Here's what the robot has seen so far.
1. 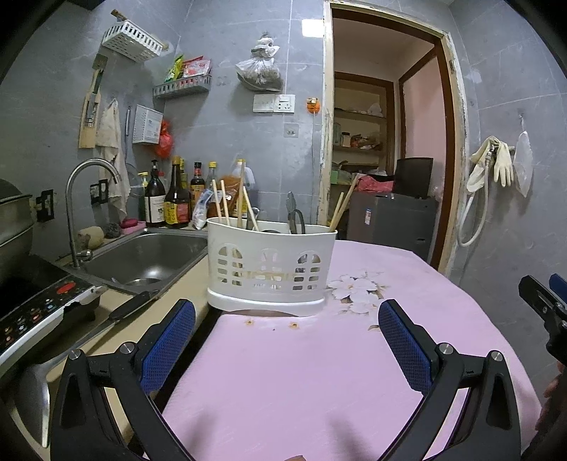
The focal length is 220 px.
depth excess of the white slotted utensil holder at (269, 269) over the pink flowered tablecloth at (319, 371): 0.08 m
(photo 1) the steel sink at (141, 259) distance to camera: 0.64 m
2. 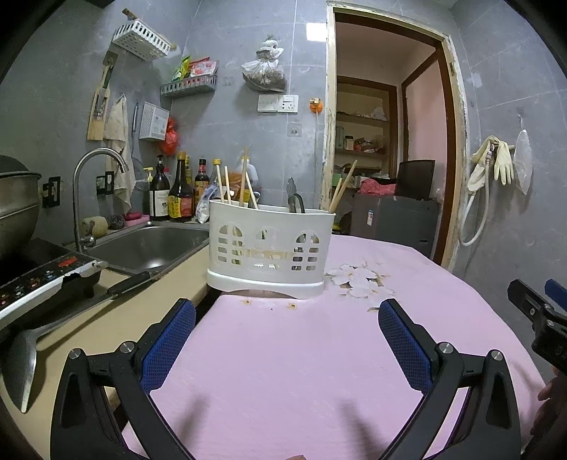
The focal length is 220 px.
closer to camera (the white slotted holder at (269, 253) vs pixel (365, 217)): the white slotted holder at (269, 253)
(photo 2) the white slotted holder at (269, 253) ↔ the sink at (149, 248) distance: 0.60 m
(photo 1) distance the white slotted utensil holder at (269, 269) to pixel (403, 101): 2.22 m
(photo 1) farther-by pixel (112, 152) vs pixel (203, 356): 0.29 m
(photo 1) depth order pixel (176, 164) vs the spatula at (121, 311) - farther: pixel (176, 164)
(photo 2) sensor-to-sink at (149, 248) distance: 0.67 m
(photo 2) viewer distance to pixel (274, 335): 0.23 m
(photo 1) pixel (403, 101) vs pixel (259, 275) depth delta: 1.28 m
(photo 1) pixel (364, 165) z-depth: 1.99 m
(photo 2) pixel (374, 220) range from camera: 1.28 m
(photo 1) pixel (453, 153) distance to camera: 0.81 m
